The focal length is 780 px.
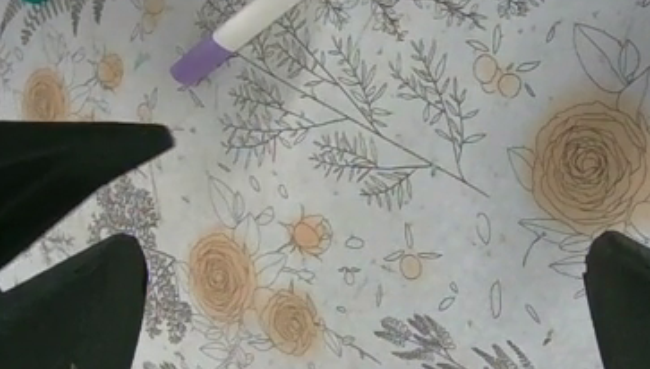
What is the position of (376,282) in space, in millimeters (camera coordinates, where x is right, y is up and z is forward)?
(20, -37, 295)

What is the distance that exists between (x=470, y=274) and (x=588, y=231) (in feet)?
0.150

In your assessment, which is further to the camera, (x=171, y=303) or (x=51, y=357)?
(x=171, y=303)

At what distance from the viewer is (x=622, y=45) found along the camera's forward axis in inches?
9.13

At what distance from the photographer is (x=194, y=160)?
0.350 m

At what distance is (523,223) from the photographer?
25.7 centimetres

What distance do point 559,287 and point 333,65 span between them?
118mm

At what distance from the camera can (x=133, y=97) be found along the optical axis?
371 mm

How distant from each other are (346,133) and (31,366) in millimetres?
205

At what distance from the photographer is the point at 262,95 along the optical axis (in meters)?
0.322

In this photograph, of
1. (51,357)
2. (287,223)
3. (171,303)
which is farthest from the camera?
(171,303)

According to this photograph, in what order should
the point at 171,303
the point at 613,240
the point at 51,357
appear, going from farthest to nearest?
1. the point at 171,303
2. the point at 613,240
3. the point at 51,357

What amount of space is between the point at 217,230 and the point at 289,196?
44mm

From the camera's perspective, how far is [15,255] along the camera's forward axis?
25.7cm

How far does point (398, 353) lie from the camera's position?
29.2 centimetres

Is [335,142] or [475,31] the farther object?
[335,142]

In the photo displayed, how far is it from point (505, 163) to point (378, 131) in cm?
5.2

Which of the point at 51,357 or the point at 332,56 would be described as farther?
the point at 332,56

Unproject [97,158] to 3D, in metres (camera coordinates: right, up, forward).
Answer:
(-0.070, 0.008, 0.245)

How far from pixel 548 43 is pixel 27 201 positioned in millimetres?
173

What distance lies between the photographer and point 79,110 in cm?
39.6

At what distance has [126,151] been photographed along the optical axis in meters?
0.252

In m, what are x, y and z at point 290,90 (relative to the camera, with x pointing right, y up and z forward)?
(-0.013, 0.038, 0.313)
